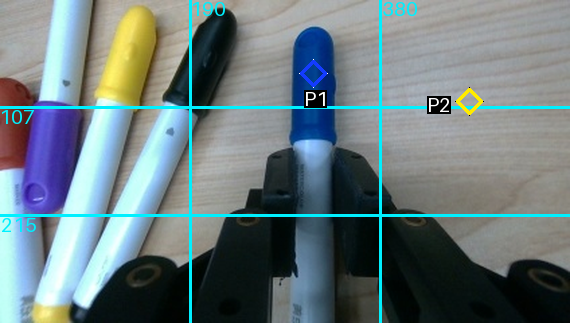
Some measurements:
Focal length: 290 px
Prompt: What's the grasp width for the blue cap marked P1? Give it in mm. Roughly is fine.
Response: Around 14 mm

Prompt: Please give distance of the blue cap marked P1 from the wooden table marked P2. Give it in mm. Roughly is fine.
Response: Around 63 mm

